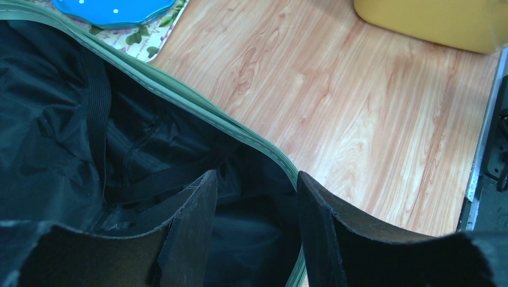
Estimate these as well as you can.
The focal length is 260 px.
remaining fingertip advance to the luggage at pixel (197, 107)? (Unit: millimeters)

88 mm

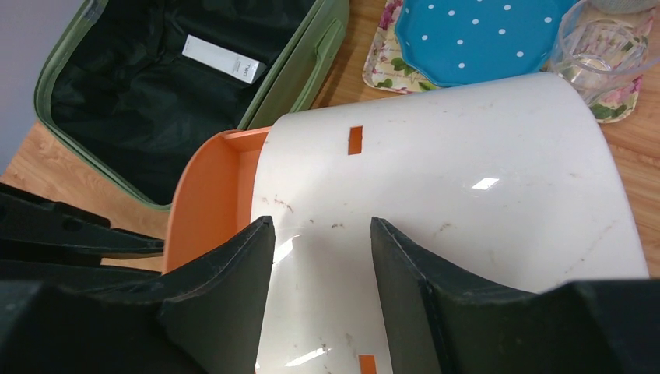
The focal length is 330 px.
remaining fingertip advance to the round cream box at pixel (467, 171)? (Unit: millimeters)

21 mm

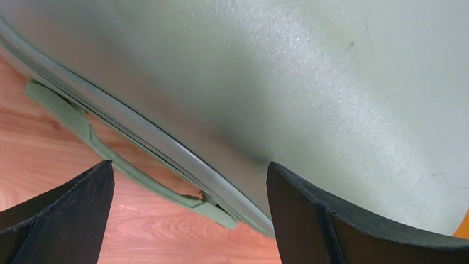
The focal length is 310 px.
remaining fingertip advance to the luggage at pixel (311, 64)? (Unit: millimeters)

27 mm

